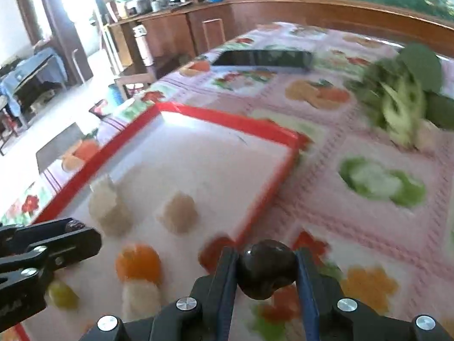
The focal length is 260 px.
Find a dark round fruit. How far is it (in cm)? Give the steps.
Pixel: (268, 265)
Endpoints: (251, 245), (278, 288)
Size in the image = √((278 − 251)² + (288 − 245)²) = 51 px
True size ≈ 2.3 cm
Depth = focal length × true size / size in the image = 260 × 2.3 / 51 = 11.7 cm
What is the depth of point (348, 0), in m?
0.907
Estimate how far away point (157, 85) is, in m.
0.392
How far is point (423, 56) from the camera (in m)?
0.281
